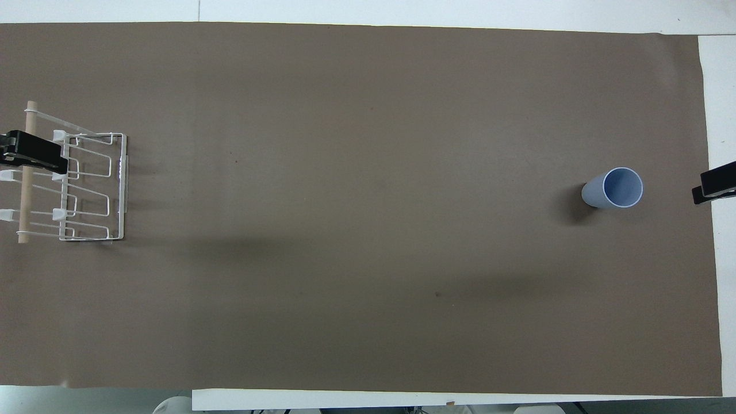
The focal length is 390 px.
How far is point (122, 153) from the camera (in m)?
0.85
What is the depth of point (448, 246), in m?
0.85
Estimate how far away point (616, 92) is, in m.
0.88
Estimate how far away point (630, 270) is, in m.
0.84
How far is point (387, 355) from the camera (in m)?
0.82
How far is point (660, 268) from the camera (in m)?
0.84
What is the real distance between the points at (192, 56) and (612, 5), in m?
0.96
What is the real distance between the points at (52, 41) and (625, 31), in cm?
129.8
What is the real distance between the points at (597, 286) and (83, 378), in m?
1.09
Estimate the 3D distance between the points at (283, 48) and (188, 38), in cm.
21.3
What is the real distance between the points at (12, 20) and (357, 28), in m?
0.78
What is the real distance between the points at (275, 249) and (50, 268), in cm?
48.1
